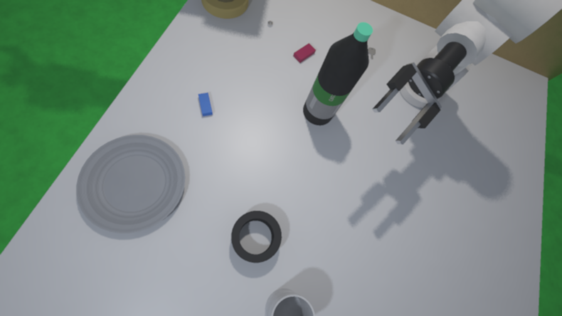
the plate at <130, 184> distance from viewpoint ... 65.5 centimetres
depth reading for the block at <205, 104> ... 73.7 centimetres
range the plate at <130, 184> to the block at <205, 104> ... 26.4 centimetres
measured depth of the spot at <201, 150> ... 71.1 centimetres
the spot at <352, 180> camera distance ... 74.5 centimetres
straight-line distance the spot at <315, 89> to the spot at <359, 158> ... 23.3 centimetres
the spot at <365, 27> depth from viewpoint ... 50.9 centimetres
